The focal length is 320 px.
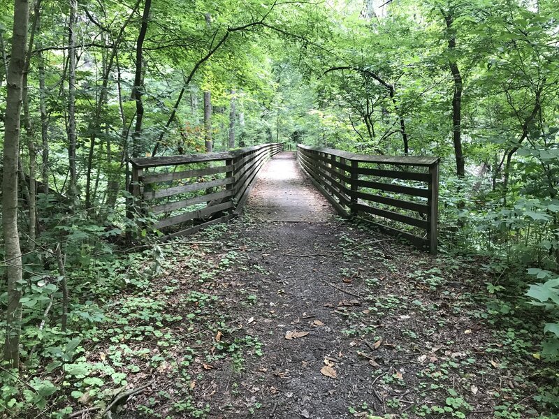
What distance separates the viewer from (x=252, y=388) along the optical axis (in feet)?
8.59

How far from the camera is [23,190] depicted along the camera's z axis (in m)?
4.01

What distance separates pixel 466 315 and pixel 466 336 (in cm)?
36

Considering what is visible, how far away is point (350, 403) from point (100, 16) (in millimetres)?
6899

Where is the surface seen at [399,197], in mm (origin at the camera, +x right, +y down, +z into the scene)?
(2789, -268, 7535)

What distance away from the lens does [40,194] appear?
4.01 metres

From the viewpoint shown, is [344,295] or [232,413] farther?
[344,295]

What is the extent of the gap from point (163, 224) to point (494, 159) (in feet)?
32.3

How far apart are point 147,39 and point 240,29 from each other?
190 centimetres

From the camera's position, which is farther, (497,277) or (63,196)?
(63,196)

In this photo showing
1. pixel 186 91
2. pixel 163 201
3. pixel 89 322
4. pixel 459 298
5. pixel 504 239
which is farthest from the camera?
pixel 186 91

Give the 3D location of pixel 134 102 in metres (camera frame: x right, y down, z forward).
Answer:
(-2.85, -2.11, 6.36)

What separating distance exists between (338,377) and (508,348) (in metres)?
1.58

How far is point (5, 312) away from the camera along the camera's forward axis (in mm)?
2498

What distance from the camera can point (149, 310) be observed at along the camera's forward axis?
11.6 ft

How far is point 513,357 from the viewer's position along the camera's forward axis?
281cm

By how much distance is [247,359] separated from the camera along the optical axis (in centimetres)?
294

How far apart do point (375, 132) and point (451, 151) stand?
3.44 meters

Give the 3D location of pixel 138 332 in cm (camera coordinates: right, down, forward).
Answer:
(-138, 120, 316)

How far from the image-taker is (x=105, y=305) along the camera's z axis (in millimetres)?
3451

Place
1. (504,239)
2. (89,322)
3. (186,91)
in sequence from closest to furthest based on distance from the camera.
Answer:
(89,322) < (504,239) < (186,91)

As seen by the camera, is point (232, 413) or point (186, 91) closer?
point (232, 413)

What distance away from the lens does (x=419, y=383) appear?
2.64 m
